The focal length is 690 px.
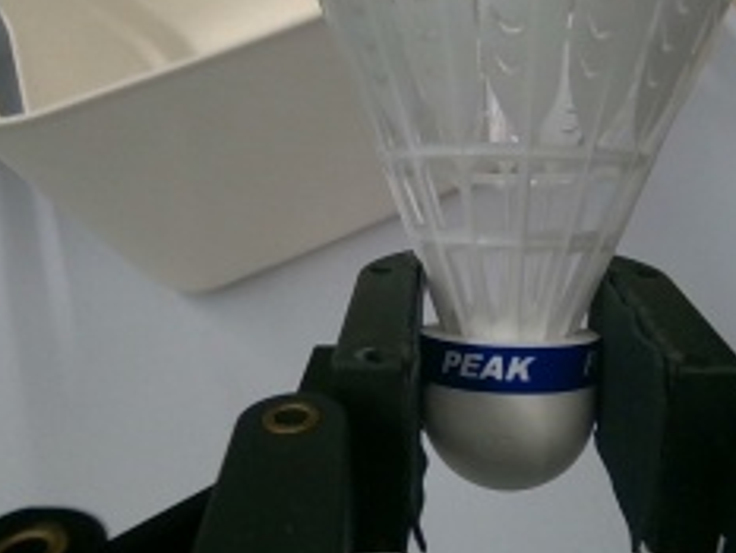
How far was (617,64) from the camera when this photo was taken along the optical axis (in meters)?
0.073

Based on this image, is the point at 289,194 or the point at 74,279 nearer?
the point at 289,194

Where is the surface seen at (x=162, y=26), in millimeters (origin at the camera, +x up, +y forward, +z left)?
(140, 393, 114)

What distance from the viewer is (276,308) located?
1.088 ft

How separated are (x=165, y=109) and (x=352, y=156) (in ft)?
0.262

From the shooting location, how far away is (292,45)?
0.688ft

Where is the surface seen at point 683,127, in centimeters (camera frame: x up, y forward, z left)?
(7.6, 33.4, -16.1)

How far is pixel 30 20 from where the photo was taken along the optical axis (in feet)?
1.061

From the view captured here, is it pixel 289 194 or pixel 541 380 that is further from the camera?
pixel 289 194

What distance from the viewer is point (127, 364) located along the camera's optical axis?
1.094ft

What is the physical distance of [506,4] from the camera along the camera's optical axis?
0.235ft

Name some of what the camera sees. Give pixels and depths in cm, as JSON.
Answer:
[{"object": "shuttlecock", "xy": [522, 83], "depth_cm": 7.5}]

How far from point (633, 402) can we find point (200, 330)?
27.7 centimetres

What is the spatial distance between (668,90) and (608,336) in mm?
32

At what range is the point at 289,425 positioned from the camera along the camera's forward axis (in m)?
0.072

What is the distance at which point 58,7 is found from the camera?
0.347m

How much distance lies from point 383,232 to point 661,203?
13.6cm

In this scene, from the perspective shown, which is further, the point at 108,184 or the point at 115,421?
the point at 115,421
